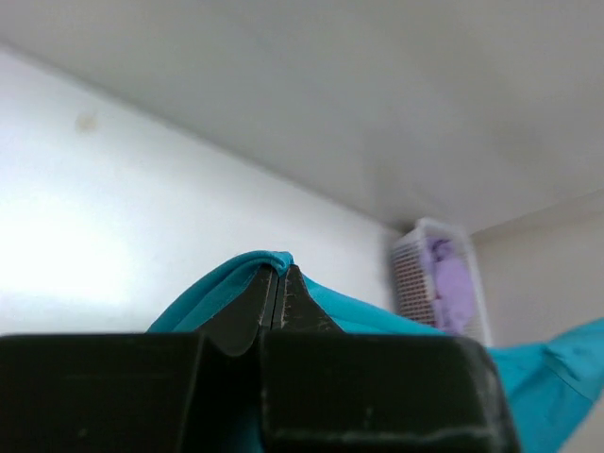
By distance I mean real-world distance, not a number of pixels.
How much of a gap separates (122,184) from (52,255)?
0.379ft

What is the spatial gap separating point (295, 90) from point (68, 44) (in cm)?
27.7

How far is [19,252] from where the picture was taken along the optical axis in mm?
367

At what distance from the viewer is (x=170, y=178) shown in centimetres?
50.2

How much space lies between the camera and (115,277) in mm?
423

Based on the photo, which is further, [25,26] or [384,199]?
[384,199]

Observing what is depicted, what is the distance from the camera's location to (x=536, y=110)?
20.94 inches

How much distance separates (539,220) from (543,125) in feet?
1.19

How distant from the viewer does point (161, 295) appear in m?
0.46

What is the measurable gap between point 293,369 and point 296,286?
0.08 m

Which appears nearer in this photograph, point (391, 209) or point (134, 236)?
point (134, 236)

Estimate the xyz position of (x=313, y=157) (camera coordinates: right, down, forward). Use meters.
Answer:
(0.032, -0.124, 0.631)

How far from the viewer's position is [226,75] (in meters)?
0.48

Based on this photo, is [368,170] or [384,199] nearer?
[368,170]

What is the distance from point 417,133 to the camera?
1.903 feet

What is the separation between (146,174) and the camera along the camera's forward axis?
0.48m

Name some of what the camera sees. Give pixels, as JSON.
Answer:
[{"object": "teal cloth", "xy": [236, 274]}]

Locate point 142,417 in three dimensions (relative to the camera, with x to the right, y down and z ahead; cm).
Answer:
(-1.2, 1.5, 3.0)
